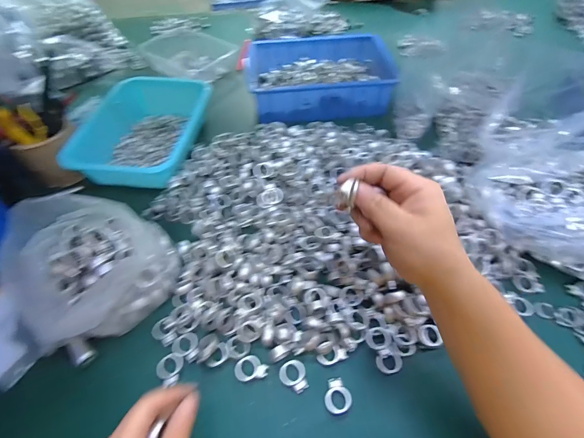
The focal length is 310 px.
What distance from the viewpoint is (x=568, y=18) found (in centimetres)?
84.7

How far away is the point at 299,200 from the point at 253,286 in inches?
5.77

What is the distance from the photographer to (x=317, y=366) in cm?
36.8

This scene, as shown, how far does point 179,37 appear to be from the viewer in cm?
83.0

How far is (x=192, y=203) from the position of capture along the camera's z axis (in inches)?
19.93

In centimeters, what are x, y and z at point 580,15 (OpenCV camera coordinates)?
(75.8, -53.5, 82.3)

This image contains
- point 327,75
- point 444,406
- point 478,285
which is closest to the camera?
point 478,285

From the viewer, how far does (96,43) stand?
2.642 feet

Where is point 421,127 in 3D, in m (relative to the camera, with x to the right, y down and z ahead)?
(0.242, -0.171, 0.587)

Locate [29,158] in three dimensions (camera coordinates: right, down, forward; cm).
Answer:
(-41.9, -9.6, 50.0)

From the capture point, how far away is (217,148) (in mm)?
568

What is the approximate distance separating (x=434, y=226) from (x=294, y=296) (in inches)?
8.95

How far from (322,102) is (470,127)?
0.284 meters

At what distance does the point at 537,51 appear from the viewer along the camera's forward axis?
950 millimetres

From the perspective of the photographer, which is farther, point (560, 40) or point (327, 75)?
point (560, 40)

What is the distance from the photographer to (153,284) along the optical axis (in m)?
0.392

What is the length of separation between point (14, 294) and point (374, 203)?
0.454 metres

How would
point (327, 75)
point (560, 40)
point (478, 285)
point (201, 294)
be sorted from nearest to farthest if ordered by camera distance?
point (478, 285) < point (201, 294) < point (327, 75) < point (560, 40)

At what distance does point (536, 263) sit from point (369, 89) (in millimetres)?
410

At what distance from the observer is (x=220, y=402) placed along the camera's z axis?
347mm

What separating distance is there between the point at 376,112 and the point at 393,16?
1.875 ft

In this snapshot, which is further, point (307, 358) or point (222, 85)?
point (222, 85)
